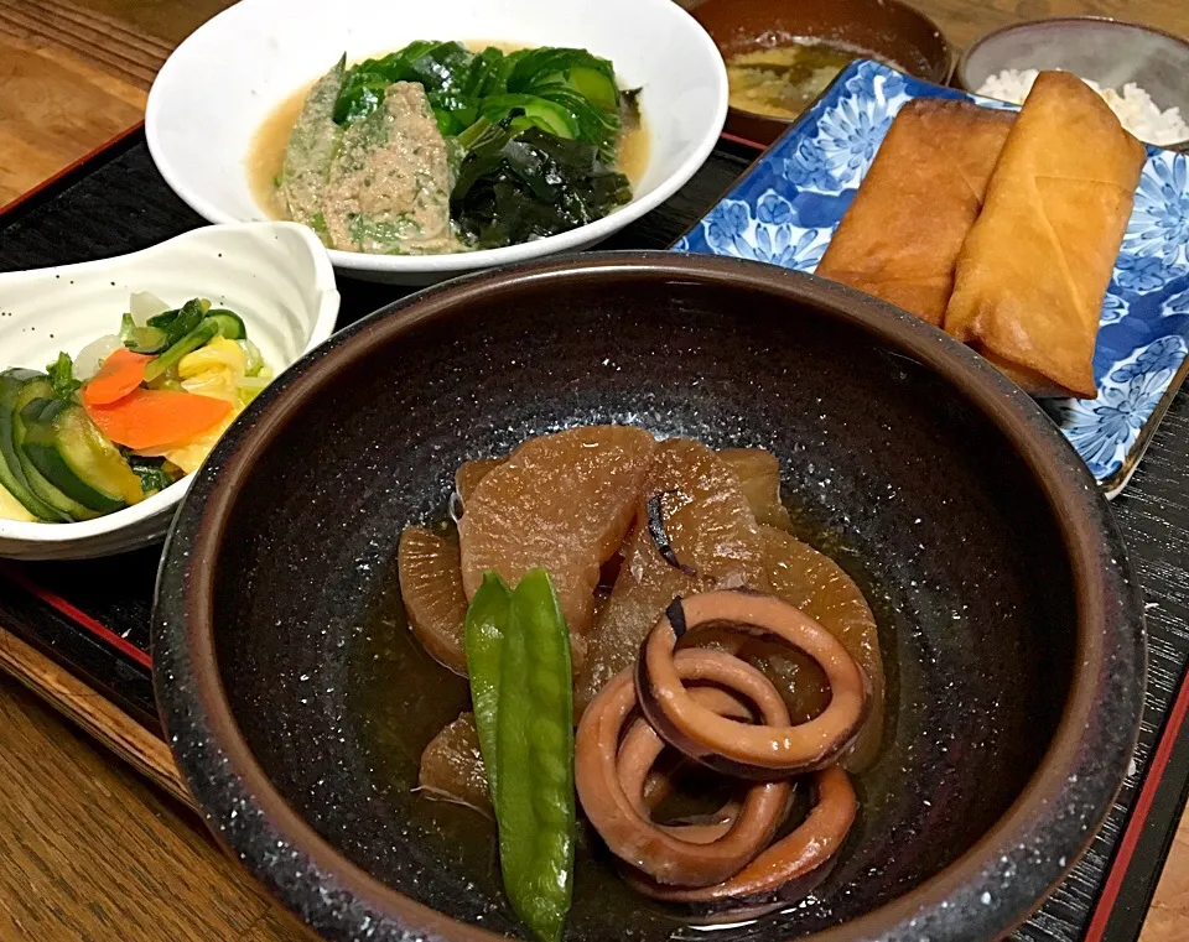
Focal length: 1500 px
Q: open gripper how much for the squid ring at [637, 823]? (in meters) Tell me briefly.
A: Around 0.044m across.
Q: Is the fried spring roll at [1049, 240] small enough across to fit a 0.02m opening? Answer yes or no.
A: no
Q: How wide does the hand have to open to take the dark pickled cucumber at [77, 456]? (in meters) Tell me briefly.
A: About 0.019m across.
